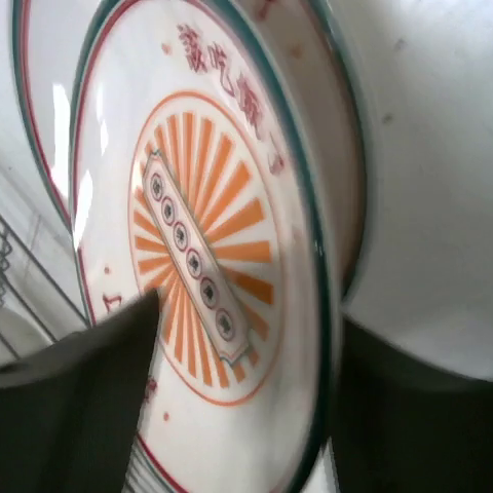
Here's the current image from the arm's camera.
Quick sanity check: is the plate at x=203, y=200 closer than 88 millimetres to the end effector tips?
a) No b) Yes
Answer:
b
